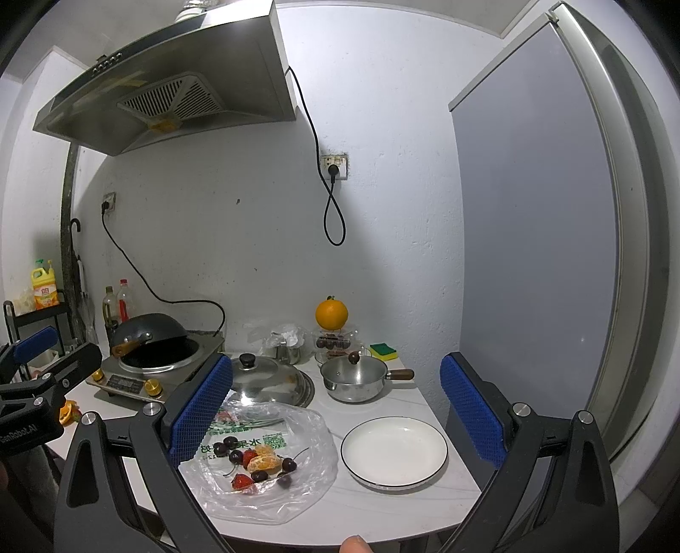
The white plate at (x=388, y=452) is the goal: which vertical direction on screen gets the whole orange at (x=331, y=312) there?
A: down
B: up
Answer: A
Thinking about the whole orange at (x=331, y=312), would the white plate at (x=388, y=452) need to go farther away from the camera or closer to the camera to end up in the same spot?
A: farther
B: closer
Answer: A
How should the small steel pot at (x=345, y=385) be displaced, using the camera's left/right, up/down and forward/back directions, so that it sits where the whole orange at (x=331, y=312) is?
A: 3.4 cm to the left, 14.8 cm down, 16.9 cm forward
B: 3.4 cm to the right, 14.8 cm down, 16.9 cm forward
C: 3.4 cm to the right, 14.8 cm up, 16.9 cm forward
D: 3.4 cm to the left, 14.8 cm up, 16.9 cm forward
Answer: D
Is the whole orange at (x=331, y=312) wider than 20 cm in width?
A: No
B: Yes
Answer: A
